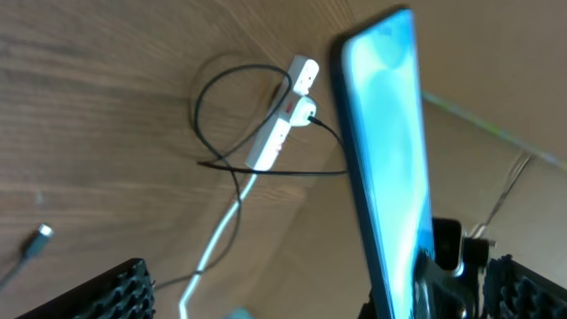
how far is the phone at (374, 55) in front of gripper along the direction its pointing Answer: 49 mm from the fingertips.
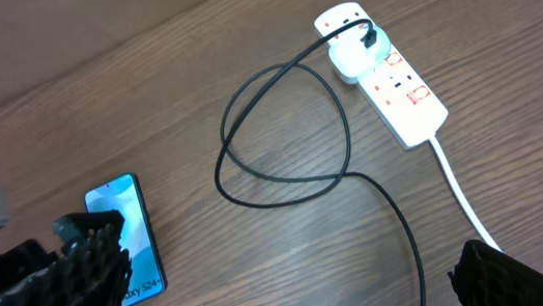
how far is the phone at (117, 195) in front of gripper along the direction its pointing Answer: 291 mm from the fingertips.
